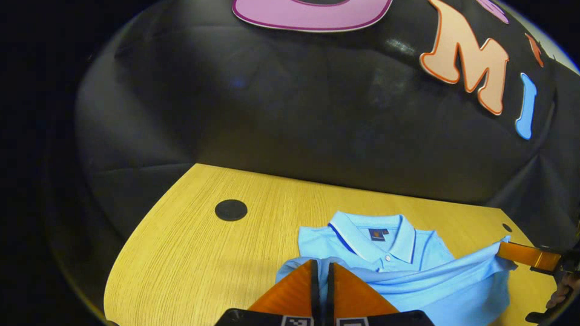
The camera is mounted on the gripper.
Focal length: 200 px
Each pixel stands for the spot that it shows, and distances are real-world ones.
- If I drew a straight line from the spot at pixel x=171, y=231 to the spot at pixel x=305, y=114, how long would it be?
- ~29.3 centimetres
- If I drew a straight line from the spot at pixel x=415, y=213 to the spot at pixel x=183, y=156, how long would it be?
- ~50.4 centimetres
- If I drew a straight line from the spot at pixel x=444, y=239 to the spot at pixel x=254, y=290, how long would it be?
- ~34.5 centimetres
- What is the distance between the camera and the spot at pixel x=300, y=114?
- Maybe 32.7 centimetres.
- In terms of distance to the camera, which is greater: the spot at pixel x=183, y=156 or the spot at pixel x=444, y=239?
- I'd go with the spot at pixel x=183, y=156.
